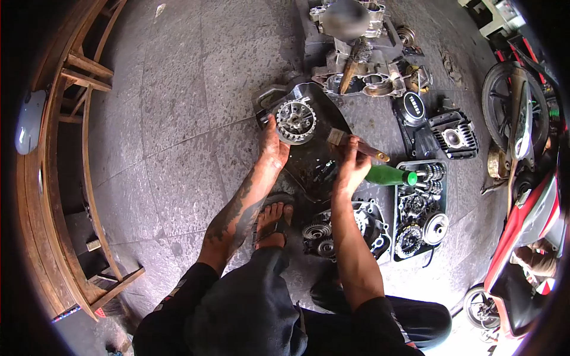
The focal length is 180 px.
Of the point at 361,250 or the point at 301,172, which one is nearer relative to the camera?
the point at 361,250

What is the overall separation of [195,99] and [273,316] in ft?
2.00

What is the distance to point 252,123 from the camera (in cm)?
50.7

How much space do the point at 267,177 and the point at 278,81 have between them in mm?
327

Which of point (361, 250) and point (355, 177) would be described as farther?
point (355, 177)

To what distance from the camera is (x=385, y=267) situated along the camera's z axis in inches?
22.19

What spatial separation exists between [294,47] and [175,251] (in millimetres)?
831

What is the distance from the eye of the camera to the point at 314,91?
0.48 meters

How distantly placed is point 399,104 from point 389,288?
2.365 feet

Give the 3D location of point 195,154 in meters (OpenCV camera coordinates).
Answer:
(-0.305, -0.069, 0.509)

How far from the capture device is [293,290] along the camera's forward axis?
1.808 ft

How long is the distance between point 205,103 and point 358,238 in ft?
1.86

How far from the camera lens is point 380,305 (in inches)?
9.08

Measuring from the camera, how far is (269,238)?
479mm

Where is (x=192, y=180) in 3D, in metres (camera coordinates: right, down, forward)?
(-0.319, 0.012, 0.511)

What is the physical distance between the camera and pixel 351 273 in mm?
301

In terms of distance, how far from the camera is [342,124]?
0.43m

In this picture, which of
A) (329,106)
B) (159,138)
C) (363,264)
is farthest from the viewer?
(159,138)

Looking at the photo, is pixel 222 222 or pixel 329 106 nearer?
pixel 222 222

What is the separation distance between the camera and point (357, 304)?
274 millimetres

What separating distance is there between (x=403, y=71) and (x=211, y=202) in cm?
81.7

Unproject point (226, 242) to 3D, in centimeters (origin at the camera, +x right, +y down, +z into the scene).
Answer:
(-13.2, 13.0, 32.6)

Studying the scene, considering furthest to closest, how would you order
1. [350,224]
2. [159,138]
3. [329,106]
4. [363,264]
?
[159,138], [329,106], [350,224], [363,264]
